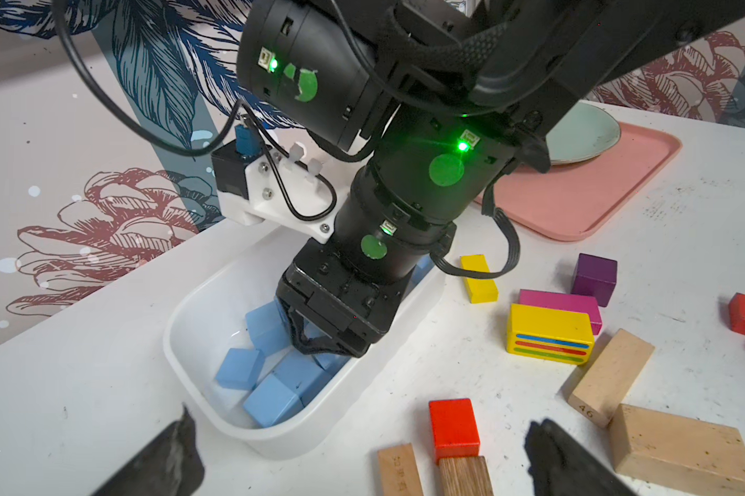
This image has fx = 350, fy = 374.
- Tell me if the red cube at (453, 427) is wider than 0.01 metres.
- yep
